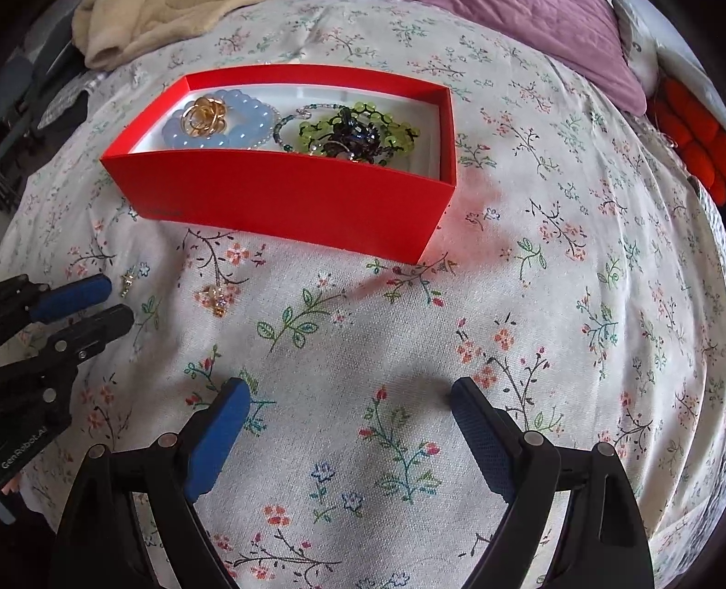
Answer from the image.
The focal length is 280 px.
Q1. Depth of the spot at pixel [180, 408] from the viewer?
A1. About 10.3 centimetres.

Q2. Check whether the spot at pixel [500, 127] lies at a greater depth than the spot at pixel [135, 145]. (Y/N)
A2. Y.

Q3. If you stretched a string from the spot at pixel [576, 212] straight to the spot at pixel [194, 317], how long would it be?
A3. About 26.2 centimetres.

Q4. How distant is the spot at pixel [533, 361] from the spot at pixel [456, 390]?
A4. About 5.0 centimetres.

Q5. Tell me how far into the scene the spot at pixel [533, 361] sits, measured from the camera.
A5. About 12.1 centimetres.

